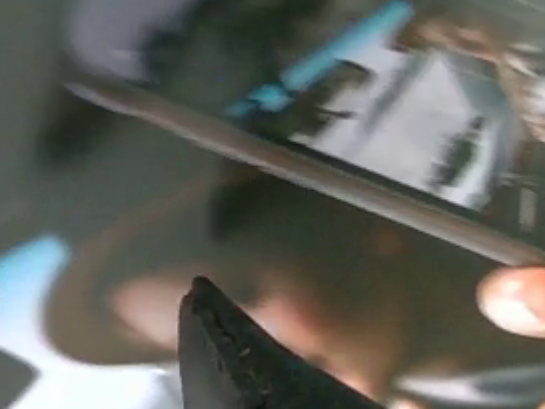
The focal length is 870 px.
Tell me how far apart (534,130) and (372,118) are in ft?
0.076

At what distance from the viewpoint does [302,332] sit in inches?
6.77

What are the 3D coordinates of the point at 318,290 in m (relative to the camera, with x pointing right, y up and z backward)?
(0.008, -0.016, -0.164)

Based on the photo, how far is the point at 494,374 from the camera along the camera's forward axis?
172mm

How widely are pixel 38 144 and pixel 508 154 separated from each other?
0.076 m

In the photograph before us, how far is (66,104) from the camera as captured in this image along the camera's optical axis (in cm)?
14.2

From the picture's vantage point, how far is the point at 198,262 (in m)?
0.162

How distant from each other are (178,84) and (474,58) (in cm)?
4.4

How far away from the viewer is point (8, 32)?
13.4cm

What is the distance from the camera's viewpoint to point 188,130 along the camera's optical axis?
14.3 centimetres

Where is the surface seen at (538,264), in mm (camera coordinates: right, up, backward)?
(42, -10, -154)

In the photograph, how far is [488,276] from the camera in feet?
0.513

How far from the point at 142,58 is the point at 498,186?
5.9 cm

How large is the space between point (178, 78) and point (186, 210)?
2.8cm

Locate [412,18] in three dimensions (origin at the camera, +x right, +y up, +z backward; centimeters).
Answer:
(1.9, 2.6, -12.7)

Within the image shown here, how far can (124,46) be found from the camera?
0.439 ft

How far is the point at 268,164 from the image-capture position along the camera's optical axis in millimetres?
146
